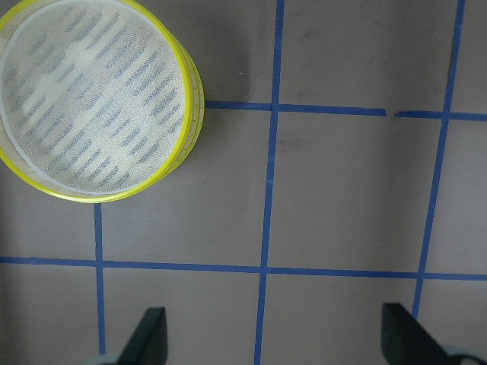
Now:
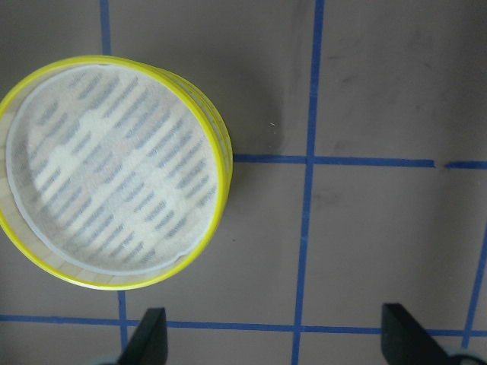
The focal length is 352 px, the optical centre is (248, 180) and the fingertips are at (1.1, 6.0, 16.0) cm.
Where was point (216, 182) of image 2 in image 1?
[185, 108]
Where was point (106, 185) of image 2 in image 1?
[86, 111]
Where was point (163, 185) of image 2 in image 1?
[138, 112]
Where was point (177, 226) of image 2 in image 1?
[150, 151]
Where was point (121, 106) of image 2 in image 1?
[103, 38]
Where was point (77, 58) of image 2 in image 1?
out of view
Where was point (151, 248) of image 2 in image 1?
[126, 171]
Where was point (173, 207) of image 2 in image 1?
[146, 133]
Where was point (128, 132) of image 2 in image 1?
[108, 62]
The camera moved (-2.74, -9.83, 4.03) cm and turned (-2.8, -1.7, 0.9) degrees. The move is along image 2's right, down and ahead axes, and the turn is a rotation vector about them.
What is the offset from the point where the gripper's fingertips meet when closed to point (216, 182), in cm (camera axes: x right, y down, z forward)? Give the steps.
Match in image 1: (185, 108)
Lens distortion: small
Without the rotation = (185, 108) rotated by (2.8, 1.7, -0.9) degrees = (194, 91)
Shift in y = 91 - 182 = -91 px
Pixels from centre = 91 - 180 = -89 px
Depth = (focal length · move down - pixels from centre · move ahead) / shift = (352 · (-9.83) - (-89) · 4.03) / (-91) = (-3460.16 - (-358.67)) / (-91) = -3101.49 / (-91) = 34.1 cm
Right of the camera = (x - centre x) · depth / focal length = (216 - 248) · 34.1 / 352 = -3.1 cm
Down from the camera = (y - centre y) · depth / focal length = (182 - 180) · 34.1 / 352 = 0.2 cm
Offset = (right, down, depth) - fingertips = (-3.1, 0.2, 34.1) - (1.1, 6.0, 16.0) = (-4.2, -5.8, 18.1) cm
Between the fingers? no
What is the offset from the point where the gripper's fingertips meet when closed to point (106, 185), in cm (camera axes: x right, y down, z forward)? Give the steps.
Match in image 1: (86, 111)
Lens distortion: small
Without the rotation = (86, 111) rotated by (2.8, 1.7, -0.9) degrees = (96, 96)
Shift in y = 96 - 185 = -89 px
Pixels from centre = 96 - 180 = -84 px
Depth = (focal length · move down - pixels from centre · move ahead) / shift = (352 · (-9.83) - (-84) · 4.03) / (-89) = (-3460.16 - (-338.52)) / (-89) = -3121.64 / (-89) = 35.1 cm
Right of the camera = (x - centre x) · depth / focal length = (106 - 248) · 35.1 / 352 = -14.2 cm
Down from the camera = (y - centre y) · depth / focal length = (185 - 180) · 35.1 / 352 = 0.5 cm
Offset = (right, down, depth) - fingertips = (-14.2, 0.5, 35.1) - (1.1, 6.0, 16.0) = (-15.3, -5.5, 19.1) cm
Between the fingers? no
